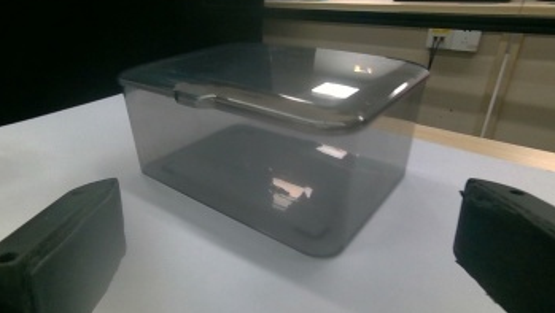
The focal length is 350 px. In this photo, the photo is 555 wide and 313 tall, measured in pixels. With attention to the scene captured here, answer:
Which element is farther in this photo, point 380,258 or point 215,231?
point 215,231

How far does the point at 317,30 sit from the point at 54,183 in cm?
145.3

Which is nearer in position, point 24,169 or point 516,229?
point 516,229

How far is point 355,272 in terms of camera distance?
22.7cm

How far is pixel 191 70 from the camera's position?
29.5 centimetres

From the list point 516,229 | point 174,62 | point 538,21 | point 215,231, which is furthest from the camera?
point 538,21

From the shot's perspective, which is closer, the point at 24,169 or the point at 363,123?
the point at 363,123

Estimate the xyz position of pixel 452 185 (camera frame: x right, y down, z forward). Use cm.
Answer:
(15.9, 2.6, 32.4)

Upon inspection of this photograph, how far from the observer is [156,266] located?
0.23m

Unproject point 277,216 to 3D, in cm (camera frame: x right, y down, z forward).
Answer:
(0.0, 4.3, 24.3)

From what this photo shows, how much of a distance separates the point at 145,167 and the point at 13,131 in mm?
265

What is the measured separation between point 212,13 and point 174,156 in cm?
132.1

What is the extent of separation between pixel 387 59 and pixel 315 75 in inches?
3.25

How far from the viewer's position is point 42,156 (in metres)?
0.38

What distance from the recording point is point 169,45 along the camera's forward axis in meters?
1.42

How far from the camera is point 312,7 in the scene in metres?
1.26

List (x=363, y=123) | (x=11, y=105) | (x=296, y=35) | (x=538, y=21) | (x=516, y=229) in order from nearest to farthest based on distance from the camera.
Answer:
(x=516, y=229) → (x=363, y=123) → (x=11, y=105) → (x=538, y=21) → (x=296, y=35)

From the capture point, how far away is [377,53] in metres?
1.49

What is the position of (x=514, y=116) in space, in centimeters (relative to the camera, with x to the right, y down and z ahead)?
(87.7, -14.7, 133.3)

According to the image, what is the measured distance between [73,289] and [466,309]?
213 mm

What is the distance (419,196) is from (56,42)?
38.78 inches

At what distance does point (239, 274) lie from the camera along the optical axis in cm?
22.6

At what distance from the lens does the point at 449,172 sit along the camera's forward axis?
34.4 cm
